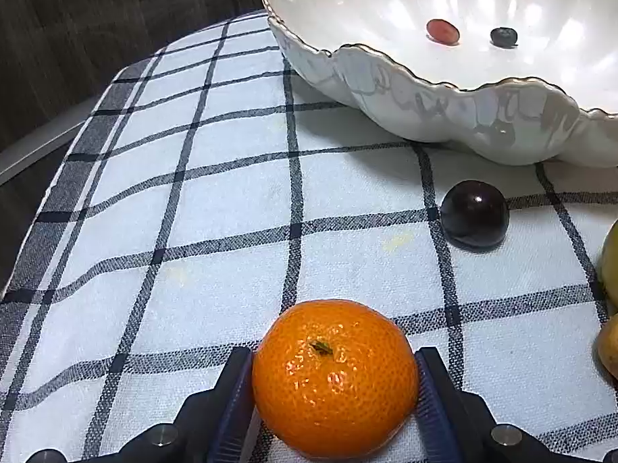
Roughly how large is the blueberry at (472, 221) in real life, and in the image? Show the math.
Real size ≈ 2.6 cm
Endpoints: (468, 246), (481, 181)
Size in pixels = √((481 − 468)² + (246 − 181)²) = 66 px
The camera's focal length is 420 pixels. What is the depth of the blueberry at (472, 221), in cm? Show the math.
Distance = focal length × real size / size in pixels = 420 × 2.6 / 66 = 16.5 cm
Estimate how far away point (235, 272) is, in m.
0.16
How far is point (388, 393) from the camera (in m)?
0.10
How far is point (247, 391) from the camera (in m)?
0.10
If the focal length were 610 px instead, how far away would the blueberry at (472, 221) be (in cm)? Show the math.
Distance = focal length × real size / size in pixels = 610 × 2.6 / 66 = 24.0 cm
